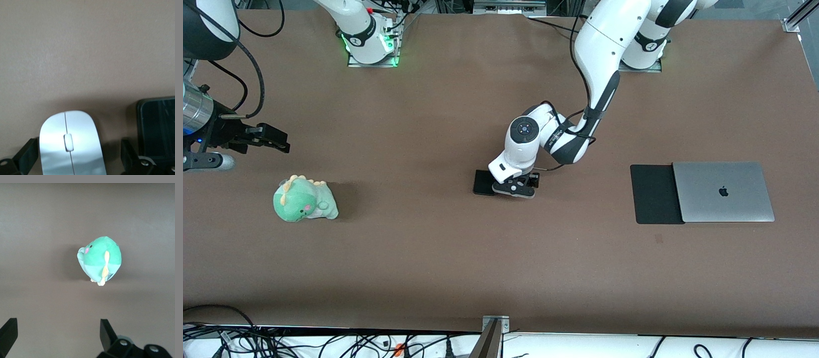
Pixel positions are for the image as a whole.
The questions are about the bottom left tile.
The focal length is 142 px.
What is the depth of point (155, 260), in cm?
52.8
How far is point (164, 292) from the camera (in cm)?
54.9
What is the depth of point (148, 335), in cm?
58.1
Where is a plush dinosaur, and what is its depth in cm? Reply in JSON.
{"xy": [101, 259], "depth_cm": 35.4}
